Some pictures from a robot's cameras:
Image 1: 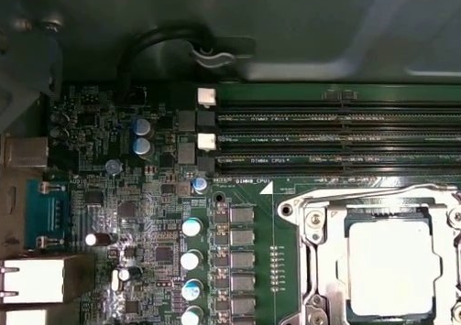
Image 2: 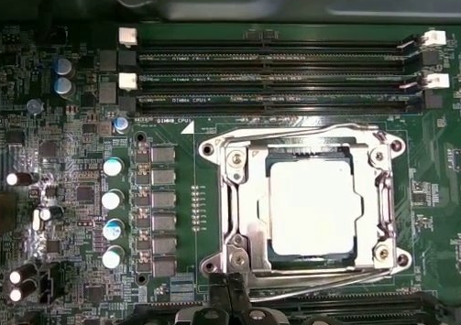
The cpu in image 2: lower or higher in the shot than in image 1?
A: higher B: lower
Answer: A
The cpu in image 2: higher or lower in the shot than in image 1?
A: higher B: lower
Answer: A
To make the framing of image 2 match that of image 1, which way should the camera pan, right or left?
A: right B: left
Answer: B
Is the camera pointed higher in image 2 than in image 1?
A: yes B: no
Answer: B
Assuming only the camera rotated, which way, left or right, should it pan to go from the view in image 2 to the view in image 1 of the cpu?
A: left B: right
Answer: A
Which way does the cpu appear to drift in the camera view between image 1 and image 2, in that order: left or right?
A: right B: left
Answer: B
